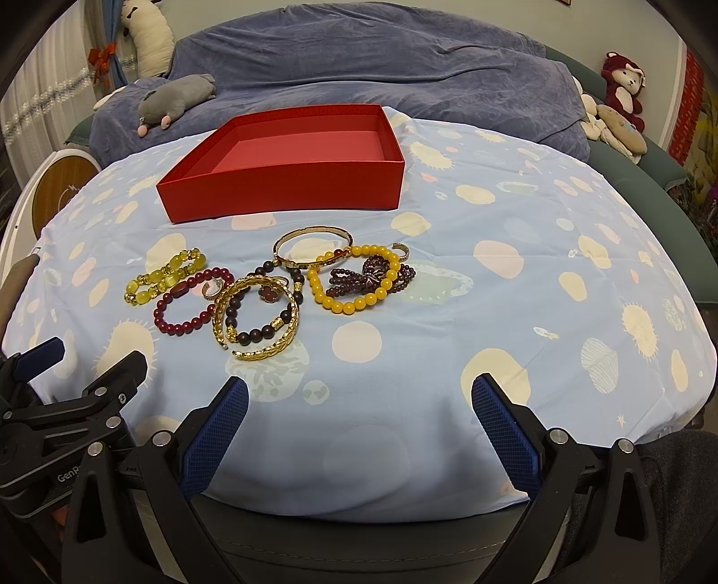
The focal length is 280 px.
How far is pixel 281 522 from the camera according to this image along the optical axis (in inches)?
4.08

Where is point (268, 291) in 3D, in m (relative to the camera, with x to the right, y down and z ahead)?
(-0.063, -0.008, 0.185)

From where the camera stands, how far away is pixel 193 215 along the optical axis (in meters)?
0.236

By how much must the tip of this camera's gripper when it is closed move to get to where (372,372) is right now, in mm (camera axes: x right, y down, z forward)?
(5, 2, 23)

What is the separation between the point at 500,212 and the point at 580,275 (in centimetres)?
10.6

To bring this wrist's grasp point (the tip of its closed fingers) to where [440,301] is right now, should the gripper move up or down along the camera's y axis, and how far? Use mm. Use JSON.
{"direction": "up", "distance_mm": 37}

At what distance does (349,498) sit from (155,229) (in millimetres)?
304

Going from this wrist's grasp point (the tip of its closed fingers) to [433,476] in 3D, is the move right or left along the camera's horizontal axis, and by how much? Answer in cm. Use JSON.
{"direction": "right", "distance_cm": 3.5}

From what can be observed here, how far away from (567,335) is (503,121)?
0.987 meters

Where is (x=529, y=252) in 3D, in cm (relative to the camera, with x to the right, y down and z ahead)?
(15.5, -4.6, 21.9)

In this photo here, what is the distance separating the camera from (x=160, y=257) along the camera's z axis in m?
0.209

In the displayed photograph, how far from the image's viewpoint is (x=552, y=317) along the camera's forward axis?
17.5cm

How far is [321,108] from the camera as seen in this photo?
0.352 meters

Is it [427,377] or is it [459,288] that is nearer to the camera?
[427,377]

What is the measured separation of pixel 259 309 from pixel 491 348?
153 mm

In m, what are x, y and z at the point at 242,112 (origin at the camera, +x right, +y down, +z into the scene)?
(-0.426, -0.683, 0.768)

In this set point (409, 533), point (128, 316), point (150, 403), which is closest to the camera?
point (409, 533)

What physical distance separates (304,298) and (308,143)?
290mm

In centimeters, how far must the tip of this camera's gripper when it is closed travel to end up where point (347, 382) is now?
2.2

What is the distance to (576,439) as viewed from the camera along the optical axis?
11.8cm

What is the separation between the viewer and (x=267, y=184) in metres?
0.219

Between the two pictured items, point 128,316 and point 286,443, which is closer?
point 286,443

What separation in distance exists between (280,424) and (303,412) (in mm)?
14

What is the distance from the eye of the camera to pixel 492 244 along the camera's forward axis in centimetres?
22.2

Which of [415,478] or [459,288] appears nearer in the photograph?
[415,478]

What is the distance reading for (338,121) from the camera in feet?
1.213

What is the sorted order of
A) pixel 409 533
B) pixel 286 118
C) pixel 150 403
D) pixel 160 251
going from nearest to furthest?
pixel 409 533
pixel 150 403
pixel 160 251
pixel 286 118
